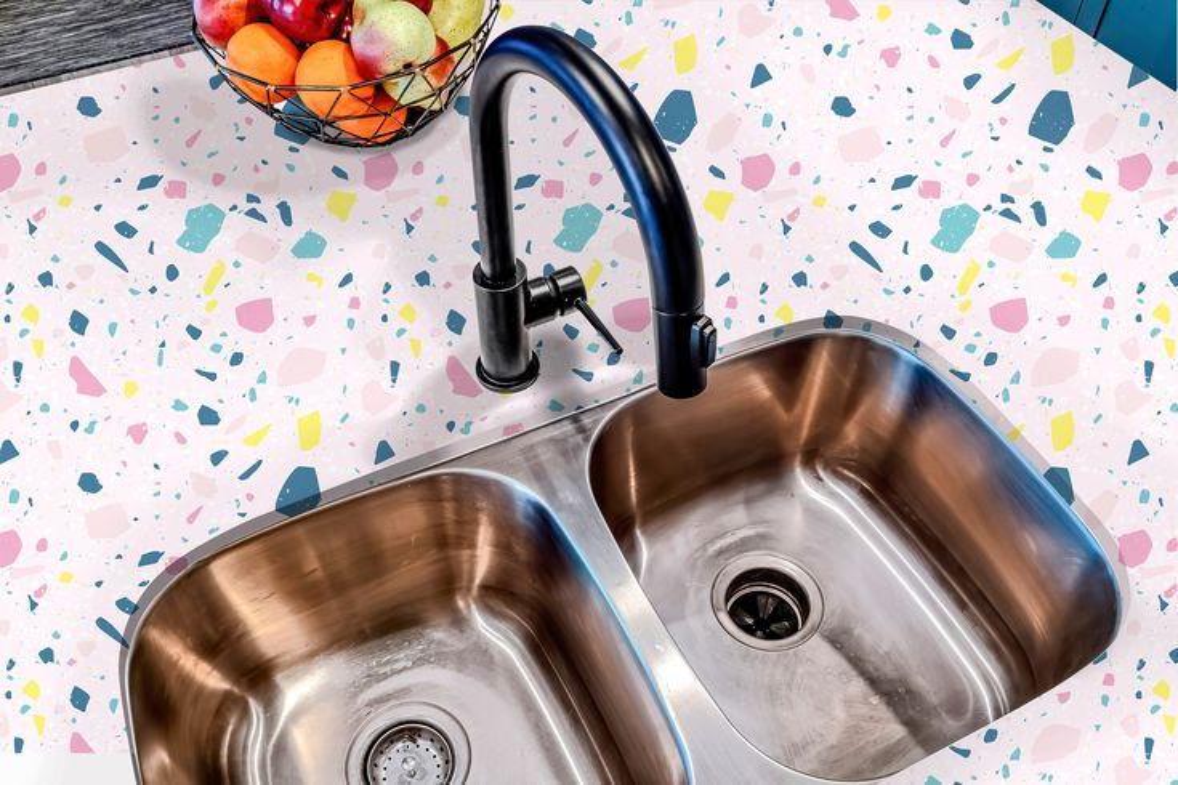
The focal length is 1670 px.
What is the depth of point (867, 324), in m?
1.55
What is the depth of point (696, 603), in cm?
158.8
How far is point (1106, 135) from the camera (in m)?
1.64
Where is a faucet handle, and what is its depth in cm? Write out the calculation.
Position in the image: (563, 301)
Edge pixels: (528, 281), (621, 345)
Size in pixels = sqrt((621 - 528)^2 + (345 - 281)^2) = 113 px
True size ≈ 9.6 cm
Distance from the camera = focal length * true size / size in pixels = 1670 * 9.6 / 113 = 141.9 cm
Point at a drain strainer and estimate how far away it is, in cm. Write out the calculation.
Position in the image: (766, 601)
Edge pixels: (714, 583), (818, 620)
Size in pixels = sqrt((818 - 714)^2 + (620 - 583)^2) = 110 px
True size ≈ 10.6 cm
Distance from the camera = focal length * true size / size in pixels = 1670 * 10.6 / 110 = 160.9 cm
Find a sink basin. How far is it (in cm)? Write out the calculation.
Position in the image: (850, 551)
Edge pixels: (605, 426), (1071, 672)
Size in pixels = sqrt((1071 - 605)^2 + (672 - 426)^2) = 527 px
True size ≈ 49.5 cm
Distance from the camera = focal length * true size / size in pixels = 1670 * 49.5 / 527 = 156.9 cm
